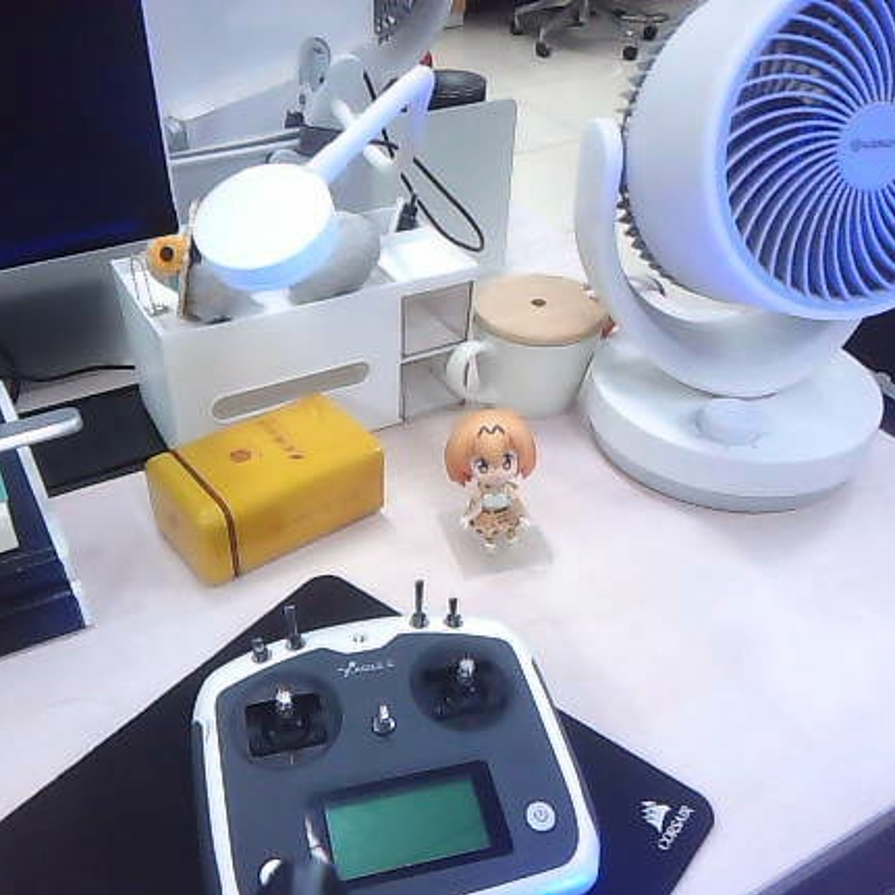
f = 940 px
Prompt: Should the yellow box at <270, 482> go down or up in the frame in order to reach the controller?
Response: down

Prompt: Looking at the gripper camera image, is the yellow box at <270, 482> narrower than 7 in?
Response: Yes.

